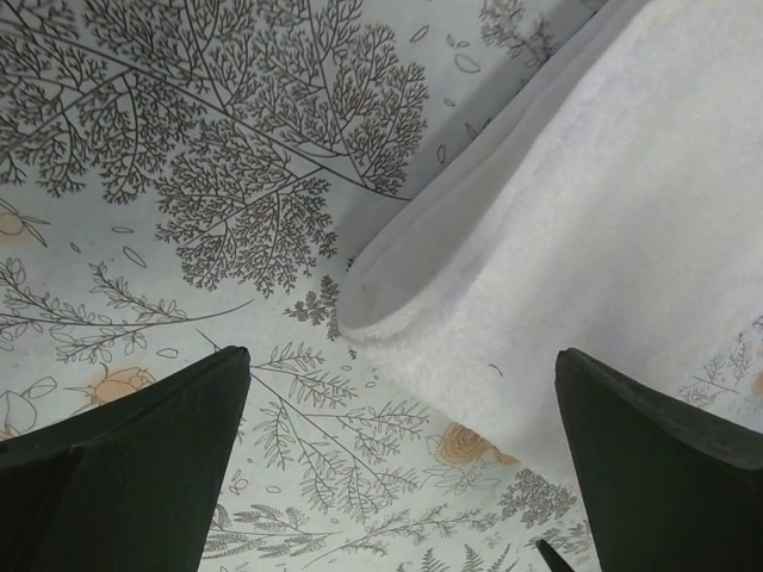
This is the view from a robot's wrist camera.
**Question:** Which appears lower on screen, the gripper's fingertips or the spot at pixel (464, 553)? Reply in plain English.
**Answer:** The spot at pixel (464, 553) is lower in the photo.

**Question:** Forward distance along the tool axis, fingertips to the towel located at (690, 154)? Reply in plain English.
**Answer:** About 111 millimeters, forward only.

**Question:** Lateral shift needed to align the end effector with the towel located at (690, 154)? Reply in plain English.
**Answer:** Close to 127 millimeters to the right.

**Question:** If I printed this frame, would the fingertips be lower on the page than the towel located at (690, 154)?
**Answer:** Yes.

